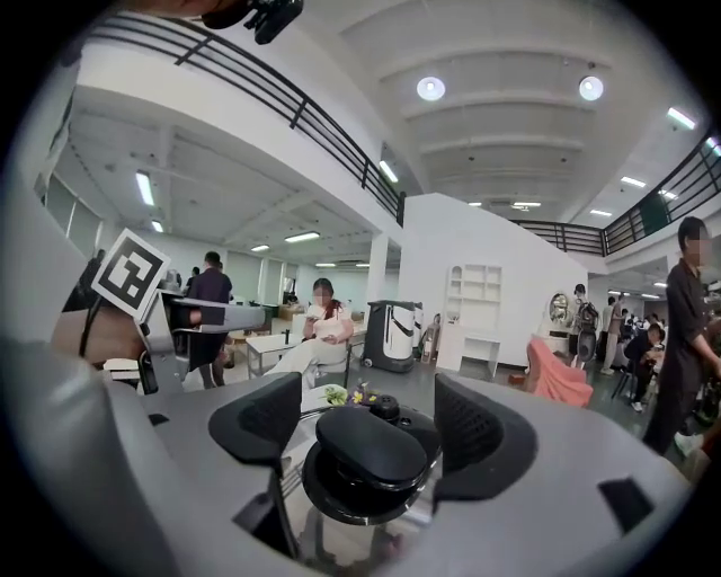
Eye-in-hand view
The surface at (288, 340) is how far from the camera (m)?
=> Approximately 1.859 m
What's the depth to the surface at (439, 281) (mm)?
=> Approximately 3319 mm
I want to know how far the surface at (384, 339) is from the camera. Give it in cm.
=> Approximately 243.5 cm
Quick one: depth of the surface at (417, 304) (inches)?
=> Approximately 123.1 in
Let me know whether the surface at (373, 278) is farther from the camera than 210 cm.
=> Yes
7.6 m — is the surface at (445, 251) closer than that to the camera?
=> Yes
